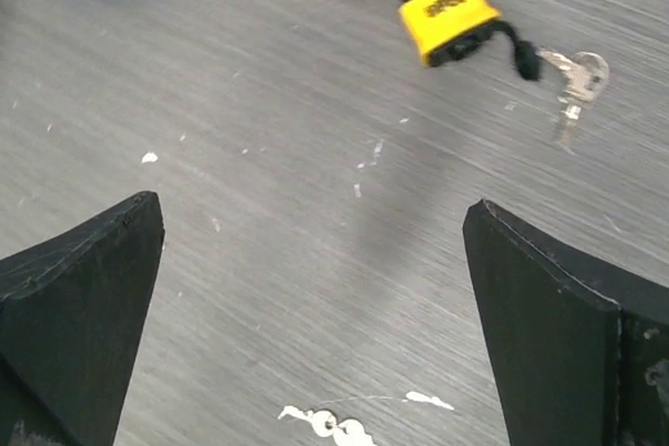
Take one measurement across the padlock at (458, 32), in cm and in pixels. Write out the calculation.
Real size ≈ 4.9 cm
Opposite edges: (423, 65), (489, 5)
Size in pixels = sqrt((489 - 423)^2 + (65 - 5)^2) = 89 px
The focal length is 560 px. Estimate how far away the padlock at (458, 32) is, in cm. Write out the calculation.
Depth = focal length * real size / size in pixels = 560 * 4.9 / 89 = 30.8 cm
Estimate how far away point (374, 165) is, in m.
0.344
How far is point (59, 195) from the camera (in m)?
0.389
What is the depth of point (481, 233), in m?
0.132
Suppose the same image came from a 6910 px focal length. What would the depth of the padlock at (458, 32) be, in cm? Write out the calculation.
Depth = focal length * real size / size in pixels = 6910 * 4.9 / 89 = 380.4 cm
